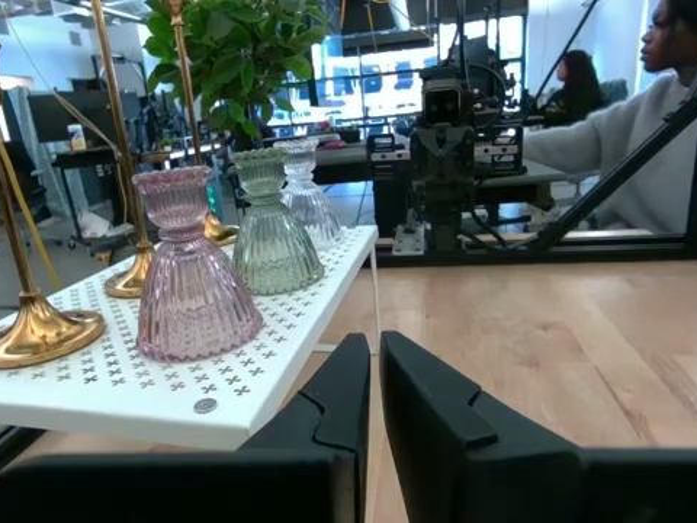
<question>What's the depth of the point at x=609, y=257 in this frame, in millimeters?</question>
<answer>approx. 716 mm</answer>
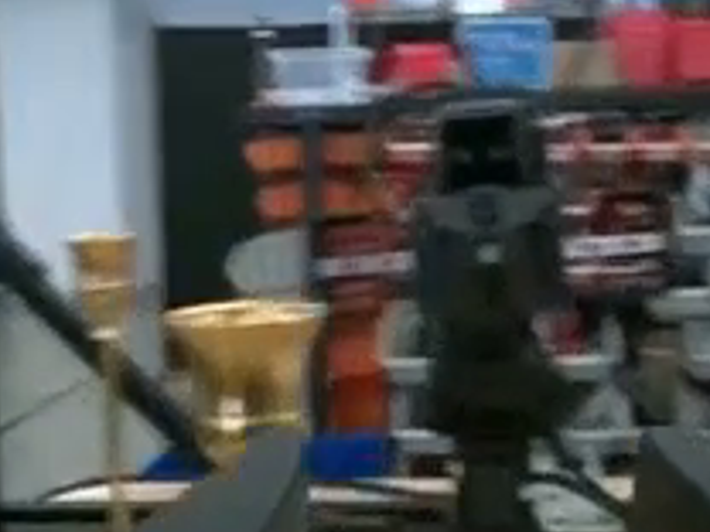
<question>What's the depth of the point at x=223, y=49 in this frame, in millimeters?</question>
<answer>approx. 4240 mm</answer>
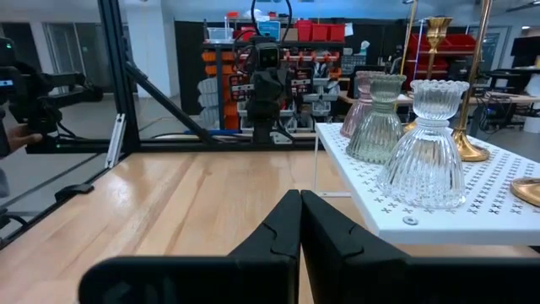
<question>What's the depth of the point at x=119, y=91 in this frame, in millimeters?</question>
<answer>approx. 684 mm</answer>
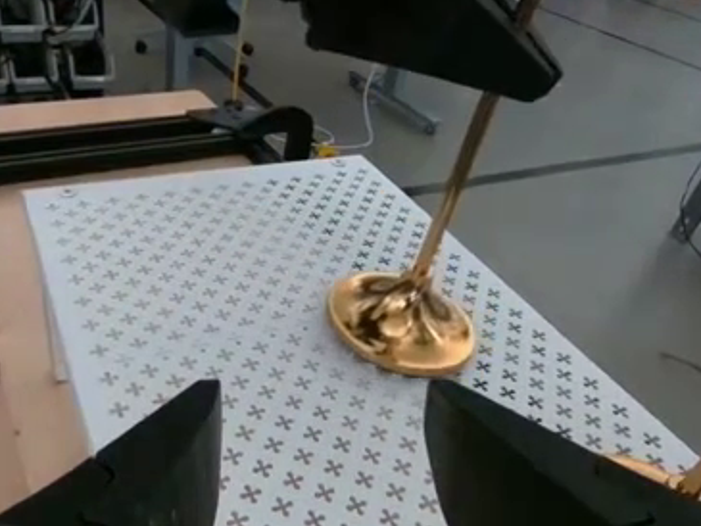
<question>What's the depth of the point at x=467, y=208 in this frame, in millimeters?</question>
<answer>approx. 2499 mm</answer>
